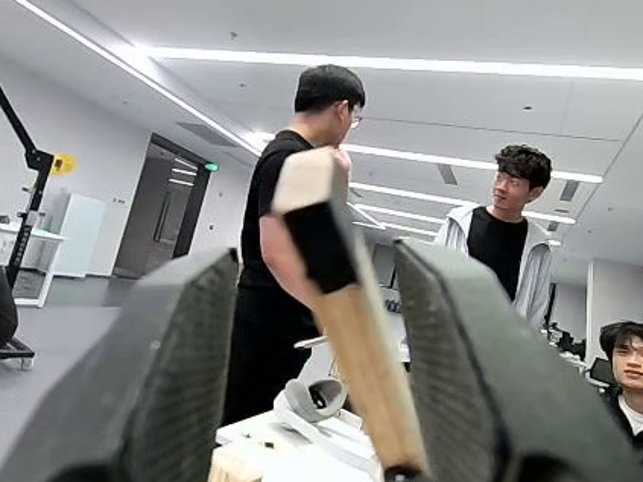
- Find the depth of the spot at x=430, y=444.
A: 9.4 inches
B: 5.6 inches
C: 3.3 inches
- C: 3.3 inches
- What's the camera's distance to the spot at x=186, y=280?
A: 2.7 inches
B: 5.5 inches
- A: 2.7 inches
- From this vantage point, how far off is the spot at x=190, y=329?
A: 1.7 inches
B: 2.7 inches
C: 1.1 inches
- B: 2.7 inches
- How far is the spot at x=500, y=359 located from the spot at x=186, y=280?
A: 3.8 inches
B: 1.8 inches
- B: 1.8 inches
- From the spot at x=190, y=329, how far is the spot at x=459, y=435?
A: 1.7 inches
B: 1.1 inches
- A: 1.7 inches
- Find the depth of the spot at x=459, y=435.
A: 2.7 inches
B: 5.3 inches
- A: 2.7 inches
